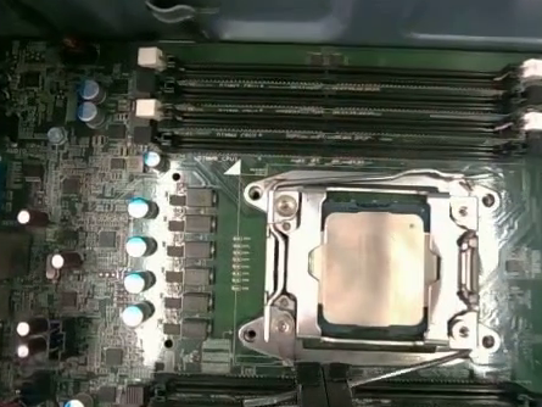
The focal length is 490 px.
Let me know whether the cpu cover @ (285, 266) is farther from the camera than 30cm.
no
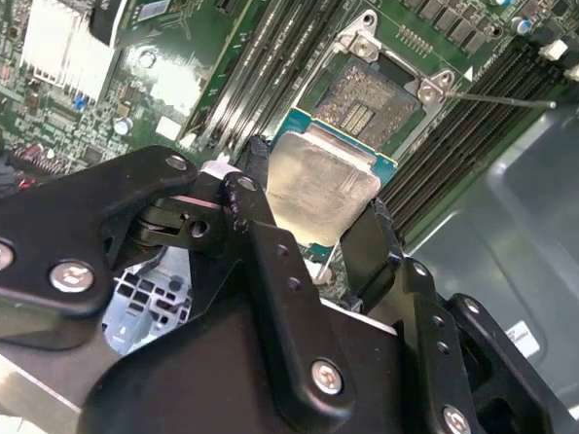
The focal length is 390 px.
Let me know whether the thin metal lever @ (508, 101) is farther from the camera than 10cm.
yes
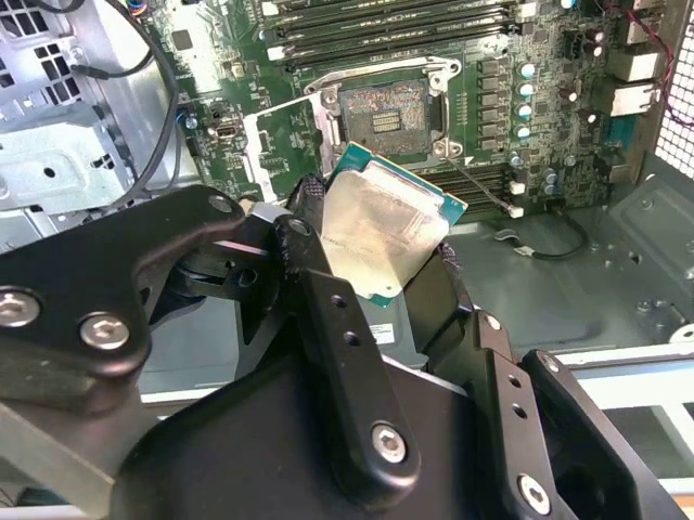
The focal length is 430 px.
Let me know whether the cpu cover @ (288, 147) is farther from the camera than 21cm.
yes
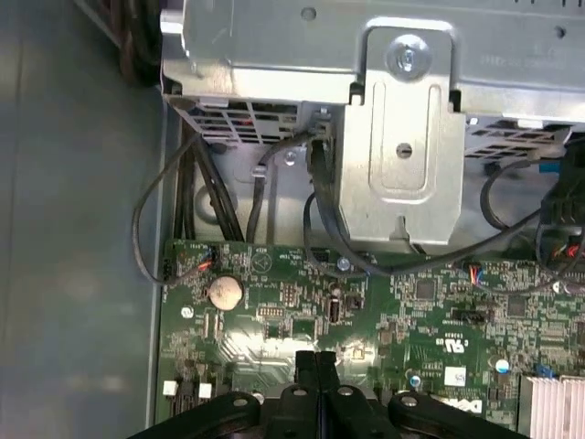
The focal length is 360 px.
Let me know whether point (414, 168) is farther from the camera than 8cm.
yes
